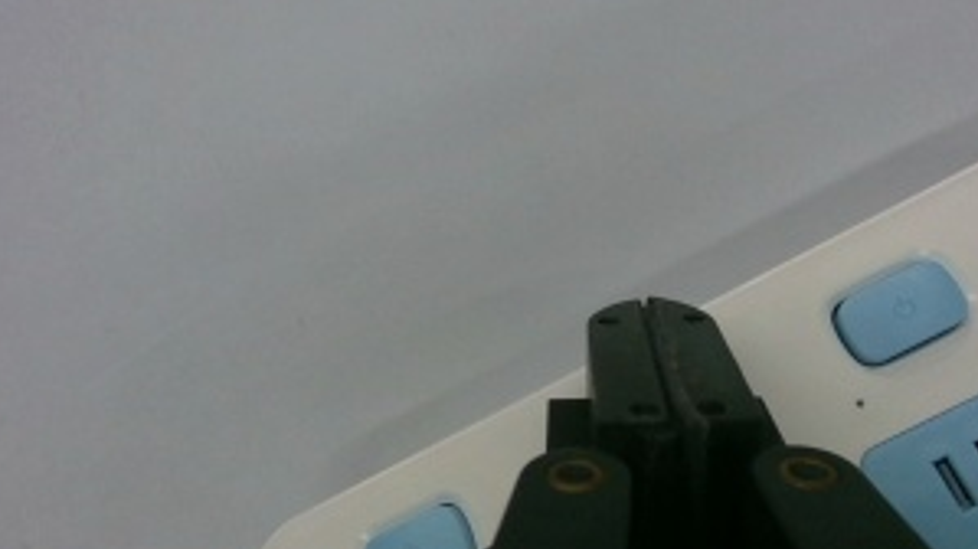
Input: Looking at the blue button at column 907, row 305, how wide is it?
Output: 1.2 cm or so.
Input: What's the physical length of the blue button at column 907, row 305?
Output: It's 1.9 cm long.
